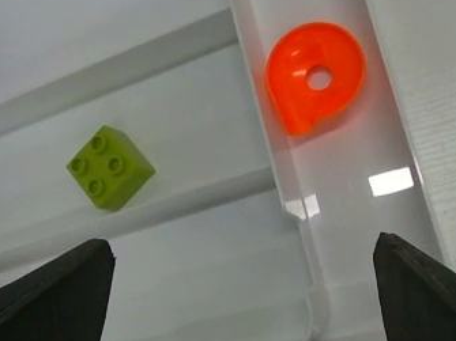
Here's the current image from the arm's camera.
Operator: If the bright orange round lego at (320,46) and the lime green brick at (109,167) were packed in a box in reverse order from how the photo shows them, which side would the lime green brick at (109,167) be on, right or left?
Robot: Right
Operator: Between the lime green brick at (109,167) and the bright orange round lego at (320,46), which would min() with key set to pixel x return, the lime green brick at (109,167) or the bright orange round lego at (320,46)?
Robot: The lime green brick
